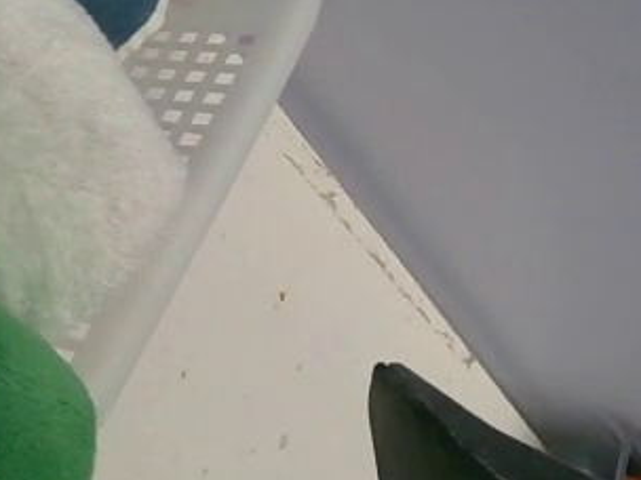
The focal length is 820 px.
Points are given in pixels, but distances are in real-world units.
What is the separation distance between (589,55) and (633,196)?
10.9cm

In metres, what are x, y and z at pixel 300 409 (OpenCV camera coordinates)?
(-0.013, 0.103, 0.503)

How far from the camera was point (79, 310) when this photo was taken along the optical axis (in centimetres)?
20.3

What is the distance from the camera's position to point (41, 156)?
0.190 meters

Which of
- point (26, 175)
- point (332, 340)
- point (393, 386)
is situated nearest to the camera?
point (393, 386)

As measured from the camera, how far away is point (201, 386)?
0.432m

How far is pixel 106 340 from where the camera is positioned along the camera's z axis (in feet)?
0.823

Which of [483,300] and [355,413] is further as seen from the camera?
[483,300]

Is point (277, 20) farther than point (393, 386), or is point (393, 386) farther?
point (277, 20)

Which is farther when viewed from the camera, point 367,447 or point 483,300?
point 483,300

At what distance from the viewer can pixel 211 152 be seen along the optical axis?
0.950 ft

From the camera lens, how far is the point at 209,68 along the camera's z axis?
309mm

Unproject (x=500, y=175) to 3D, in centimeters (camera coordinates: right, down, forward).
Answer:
(10.2, -3.7, 48.8)

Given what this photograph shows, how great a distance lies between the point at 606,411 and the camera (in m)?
0.736

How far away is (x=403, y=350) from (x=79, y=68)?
0.435 m

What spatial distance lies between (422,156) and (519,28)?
5.01 inches

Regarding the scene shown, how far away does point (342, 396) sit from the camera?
0.540m

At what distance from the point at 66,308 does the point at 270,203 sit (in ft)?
0.919

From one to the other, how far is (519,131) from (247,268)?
0.536 ft

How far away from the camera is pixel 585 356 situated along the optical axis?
2.165 feet

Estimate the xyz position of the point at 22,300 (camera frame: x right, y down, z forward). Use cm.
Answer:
(-7.3, 1.5, 19.3)

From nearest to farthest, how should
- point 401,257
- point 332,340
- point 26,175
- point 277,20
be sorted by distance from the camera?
point 26,175, point 277,20, point 332,340, point 401,257

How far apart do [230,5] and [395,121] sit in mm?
177
